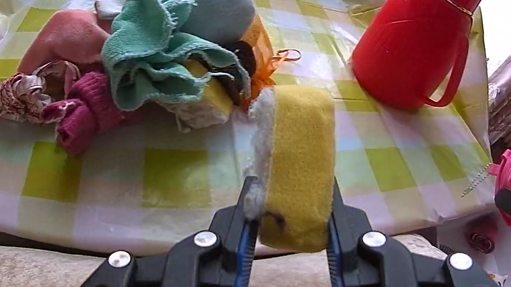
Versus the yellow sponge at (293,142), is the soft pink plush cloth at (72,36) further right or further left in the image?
left
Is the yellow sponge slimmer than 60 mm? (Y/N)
Y
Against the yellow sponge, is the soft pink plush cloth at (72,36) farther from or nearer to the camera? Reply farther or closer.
farther
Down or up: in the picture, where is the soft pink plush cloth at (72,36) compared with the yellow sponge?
up
